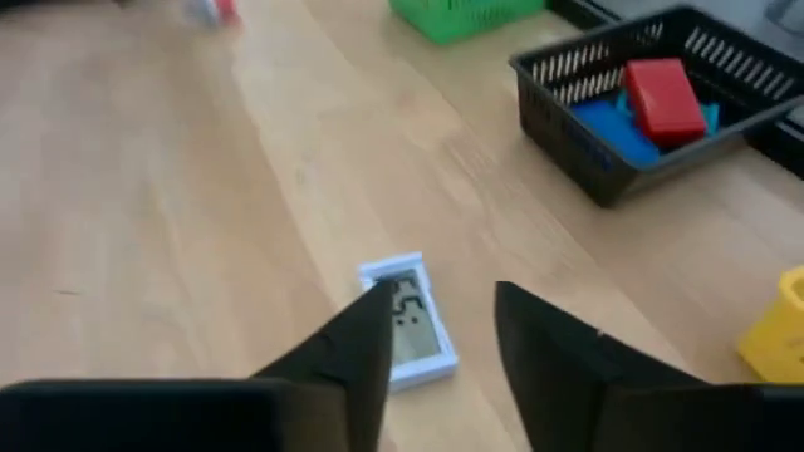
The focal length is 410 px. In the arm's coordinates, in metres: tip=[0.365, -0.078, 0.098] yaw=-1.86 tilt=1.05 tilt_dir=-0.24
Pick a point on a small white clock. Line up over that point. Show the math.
Small white clock: pixel (425, 358)
Where the gripper would land: (442, 408)
Offset right in the image ≈ -0.007 m
Offset up in the image ≈ 0.017 m
Image right, in the arm's axes = (cos(yaw), sin(yaw)) = (cos(-1.86), sin(-1.86)) = (-0.285, -0.958)
Image up, in the arm's axes = (-sin(yaw), cos(yaw)) = (0.958, -0.285)
Move = offset right × image right + offset up × image up = -0.007 × (-0.285, -0.958) + 0.017 × (0.958, -0.285) = (0.018, 0.002) m
New position = tip + move = (0.365, -0.078) + (0.018, 0.002) = (0.383, -0.076) m
Length of the move = √(0.018² + 0.002²) = 0.018 m
Lined up before the move (within 0.02 m)? 0.018 < 0.02, so yes
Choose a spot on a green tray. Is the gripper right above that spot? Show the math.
Green tray: pixel (447, 19)
Where the gripper would land: (442, 408)
Offset right in the image ≈ 0.021 m
Offset up in the image ≈ 0.306 m
Image right, in the arm's axes = (cos(yaw), sin(yaw)) = (cos(-1.86), sin(-1.86)) = (-0.285, -0.958)
Image up, in the arm's axes = (-sin(yaw), cos(yaw)) = (0.958, -0.285)
Move = offset right × image right + offset up × image up = 0.021 × (-0.285, -0.958) + 0.306 × (0.958, -0.285) = (0.287, -0.107) m
New position = tip + move = (0.365, -0.078) + (0.287, -0.107) = (0.652, -0.185) m
Length of the move = √(0.287² + (-0.107)²) = 0.306 m
Lined up (within 0.02 m)? 0.306 ≥ 0.02, so no
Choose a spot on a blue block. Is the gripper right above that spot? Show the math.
Blue block: pixel (607, 121)
Where the gripper would land: (442, 408)
Offset right in the image ≈ 0.119 m
Offset up in the image ≈ 0.174 m
Image right, in the arm's axes = (cos(yaw), sin(yaw)) = (cos(-1.86), sin(-1.86)) = (-0.285, -0.958)
Image up, in the arm's axes = (-sin(yaw), cos(yaw)) = (0.958, -0.285)
Move = offset right × image right + offset up × image up = 0.119 × (-0.285, -0.958) + 0.174 × (0.958, -0.285) = (0.133, -0.164) m
New position = tip + move = (0.365, -0.078) + (0.133, -0.164) = (0.498, -0.242) m
Length of the move = √(0.133² + (-0.164)²) = 0.211 m
Lined up (within 0.02 m)? 0.211 ≥ 0.02, so no
